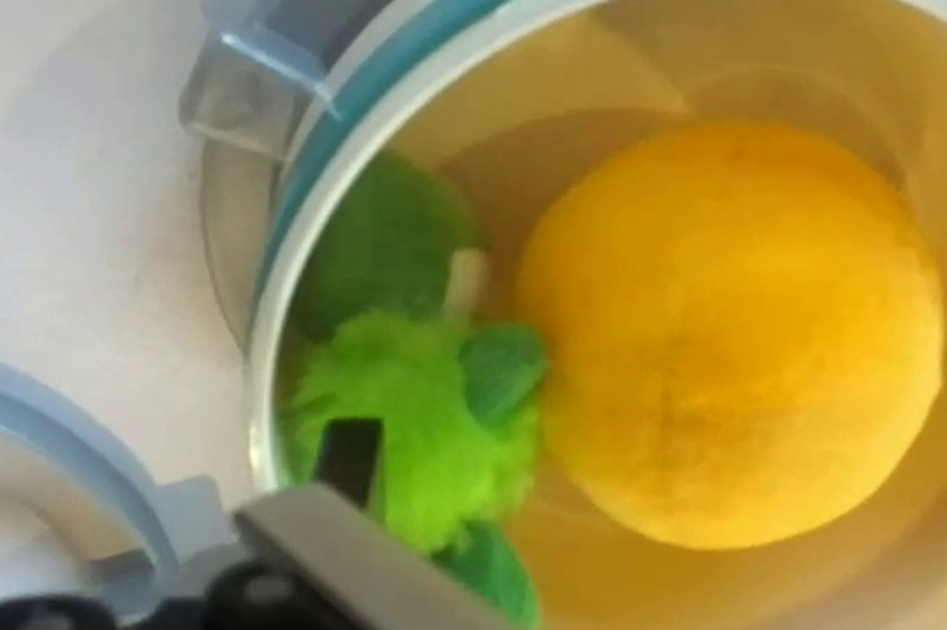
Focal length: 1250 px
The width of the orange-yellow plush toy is 0.056 m.
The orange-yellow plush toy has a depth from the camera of 0.170 m.
